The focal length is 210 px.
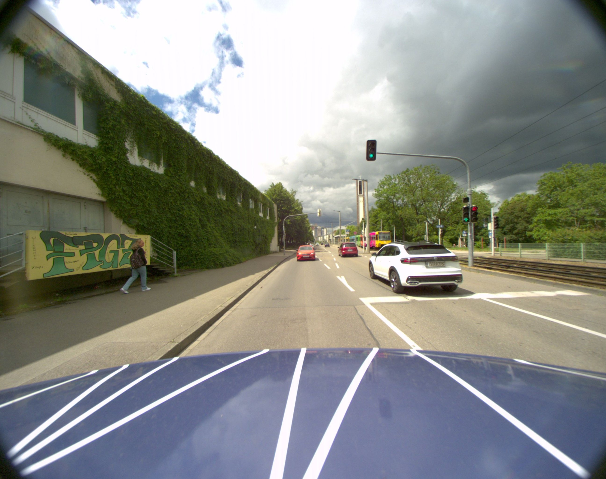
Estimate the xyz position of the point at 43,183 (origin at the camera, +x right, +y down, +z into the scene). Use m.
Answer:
(-7.85, -1.74, 6.40)

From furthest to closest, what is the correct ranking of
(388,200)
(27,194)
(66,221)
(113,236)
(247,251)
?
(388,200) > (247,251) > (113,236) > (66,221) > (27,194)

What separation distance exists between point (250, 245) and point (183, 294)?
633 inches

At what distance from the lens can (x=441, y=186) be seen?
146 ft

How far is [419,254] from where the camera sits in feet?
17.6

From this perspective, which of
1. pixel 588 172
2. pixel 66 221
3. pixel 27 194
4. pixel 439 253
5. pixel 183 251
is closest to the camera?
pixel 439 253

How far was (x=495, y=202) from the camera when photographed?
45.2 m

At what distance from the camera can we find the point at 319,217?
2922 centimetres

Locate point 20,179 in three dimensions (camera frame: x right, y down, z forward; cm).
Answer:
(-790, -174, 593)

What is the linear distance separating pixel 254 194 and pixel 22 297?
67.1ft

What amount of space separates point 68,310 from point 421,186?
167ft

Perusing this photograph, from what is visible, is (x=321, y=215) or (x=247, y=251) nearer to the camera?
(x=247, y=251)

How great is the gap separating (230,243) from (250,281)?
365 inches

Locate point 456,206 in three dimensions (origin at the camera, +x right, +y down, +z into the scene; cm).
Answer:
(3079, -709, 4289)

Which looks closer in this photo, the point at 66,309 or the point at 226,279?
the point at 66,309

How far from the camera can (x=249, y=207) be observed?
23352mm

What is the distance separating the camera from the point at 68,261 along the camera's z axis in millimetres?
5676

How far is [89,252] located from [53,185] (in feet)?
8.79

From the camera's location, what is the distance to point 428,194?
4369 centimetres

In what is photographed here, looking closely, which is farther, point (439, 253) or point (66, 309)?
point (66, 309)

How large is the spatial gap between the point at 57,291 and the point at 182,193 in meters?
7.13

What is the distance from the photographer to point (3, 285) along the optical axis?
4.78 meters

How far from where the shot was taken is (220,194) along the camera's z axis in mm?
17106
